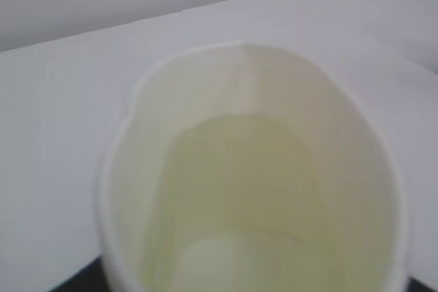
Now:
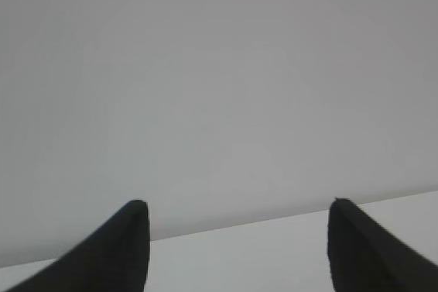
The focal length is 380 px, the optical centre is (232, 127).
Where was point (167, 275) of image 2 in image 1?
[15, 93]
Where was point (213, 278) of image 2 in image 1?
[87, 86]
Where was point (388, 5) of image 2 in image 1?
out of view
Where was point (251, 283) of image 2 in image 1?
[142, 84]
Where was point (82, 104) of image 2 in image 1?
out of view
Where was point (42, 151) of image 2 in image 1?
out of view
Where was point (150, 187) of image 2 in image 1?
out of view
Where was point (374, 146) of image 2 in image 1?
out of view
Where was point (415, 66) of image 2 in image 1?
out of view
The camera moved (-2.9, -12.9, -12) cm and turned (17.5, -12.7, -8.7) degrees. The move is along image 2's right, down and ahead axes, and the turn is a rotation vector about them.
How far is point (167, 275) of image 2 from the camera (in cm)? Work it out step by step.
Match in image 1: (15, 93)
Lens distortion: small
Without the rotation = (15, 93) rotated by (-17.5, 12.7, 8.7) degrees = (113, 184)
Shift in y = 184 - 275 = -91 px
Pixels from centre = 184 - 127 = 57 px
Depth = (focal length * move down - pixels from centre * move ahead) / shift = (380 * (-12.9) - 57 * (-12)) / (-91) = (-4902 - (-684)) / (-91) = -4218 / (-91) = 46.4 cm
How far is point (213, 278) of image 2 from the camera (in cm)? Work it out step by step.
Match in image 1: (87, 86)
Lens distortion: small
Without the rotation = (87, 86) rotated by (-17.5, 12.7, 8.7) degrees = (176, 188)
Shift in y = 188 - 278 = -90 px
Pixels from centre = 188 - 127 = 61 px
Depth = (focal length * move down - pixels from centre * move ahead) / shift = (380 * (-12.9) - 61 * (-12)) / (-90) = (-4902 - (-732)) / (-90) = -4170 / (-90) = 46.3 cm
